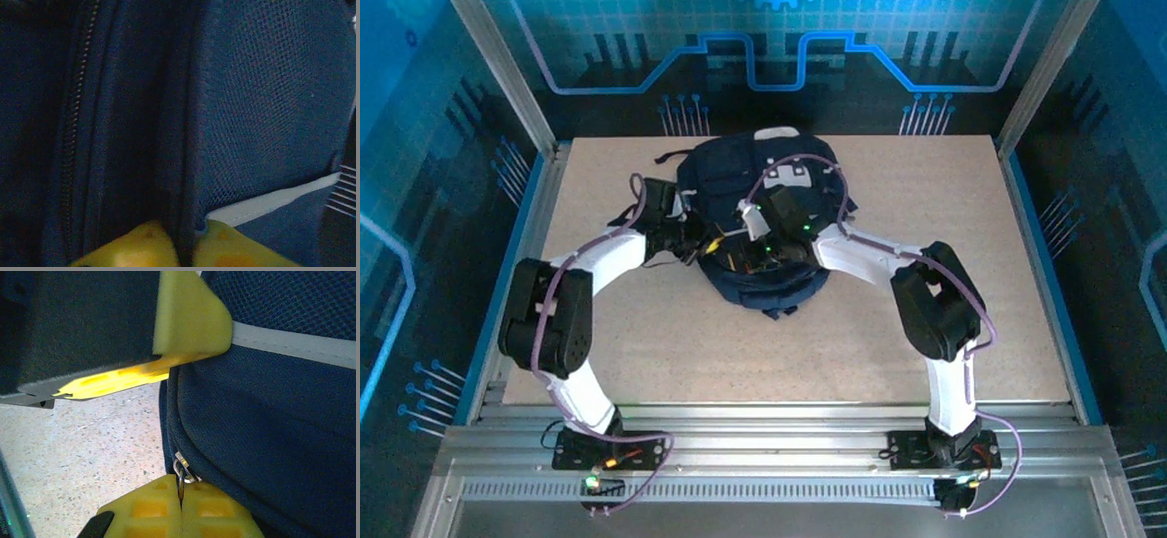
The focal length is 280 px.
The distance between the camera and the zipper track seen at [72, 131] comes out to 9.4 cm.
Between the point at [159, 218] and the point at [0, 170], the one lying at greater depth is the point at [0, 170].
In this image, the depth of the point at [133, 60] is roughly 9.1 cm.
